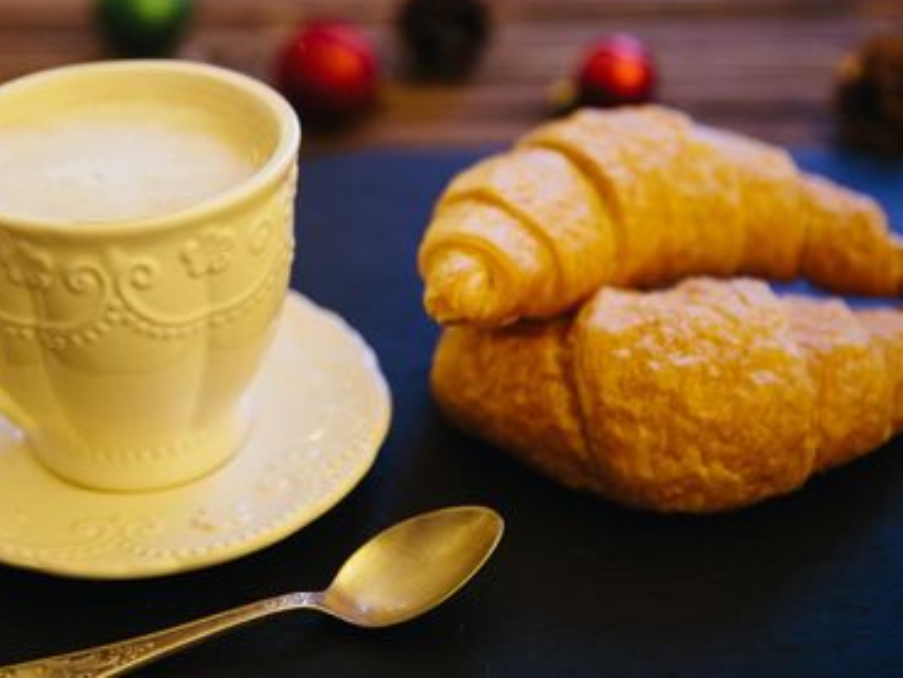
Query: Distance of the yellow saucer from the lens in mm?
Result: 467
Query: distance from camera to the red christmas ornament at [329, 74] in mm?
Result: 699
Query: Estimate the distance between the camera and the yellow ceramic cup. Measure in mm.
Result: 444
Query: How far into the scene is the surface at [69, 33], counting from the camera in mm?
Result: 811
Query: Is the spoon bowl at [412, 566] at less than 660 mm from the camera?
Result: yes
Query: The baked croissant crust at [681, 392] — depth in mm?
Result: 469
